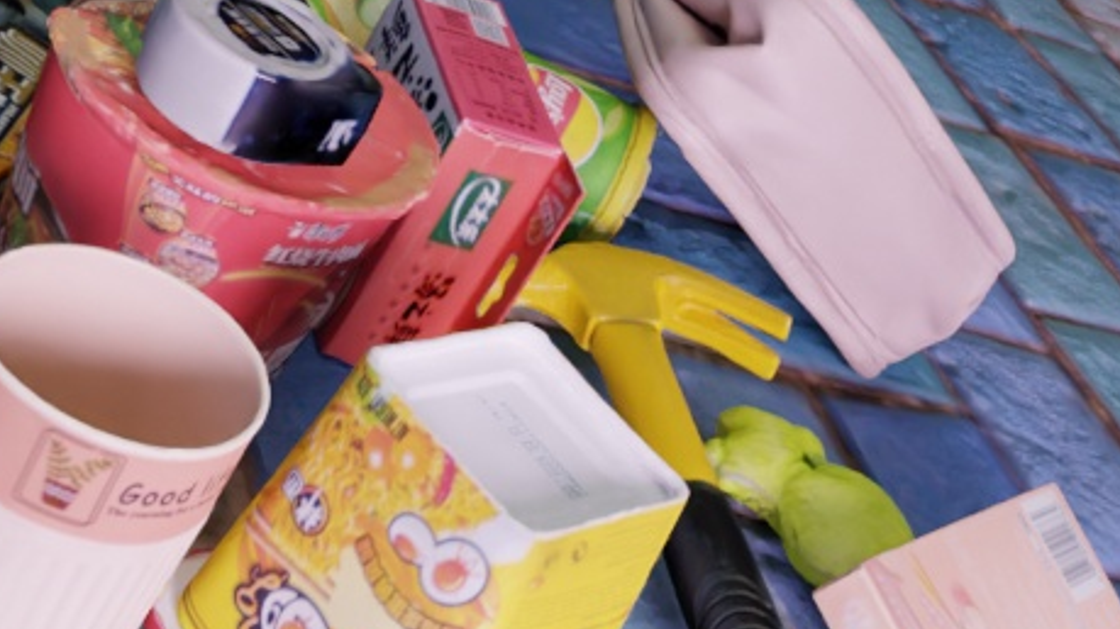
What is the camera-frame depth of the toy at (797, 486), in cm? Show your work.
Edges: (728, 408), (866, 561)
True span across the line of sight ≈ 7.9 cm
Apparent span = √((866 − 728)² + (561 − 408)²) = 206 px
Focal length ≈ 2240 px
Depth = focal length × true span / apparent span = 2240 × 7.9 / 206 = 85.9 cm
